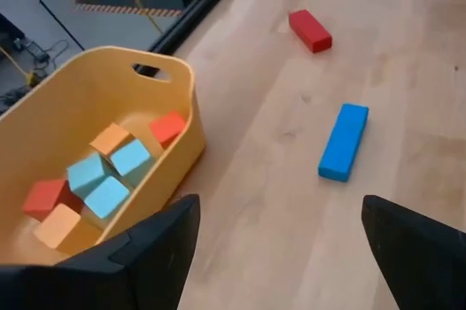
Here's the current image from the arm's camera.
<question>Sweeping your gaze from the left side of the picture, which of the orange-red block at (50, 193) or the blue brick at (337, 158) would you notice later?</question>
<answer>the blue brick</answer>
<question>If this photo were flipped vertically, which side of the blue brick at (337, 158) would the orange-red block at (50, 193) appear on, right or left?</question>
<answer>left</answer>
<question>If y increases upward from the bottom of the image, is the y of the orange rectangular wooden block at (68, 234) minus the y of the blue brick at (337, 158) positive or negative?</question>
<answer>negative</answer>
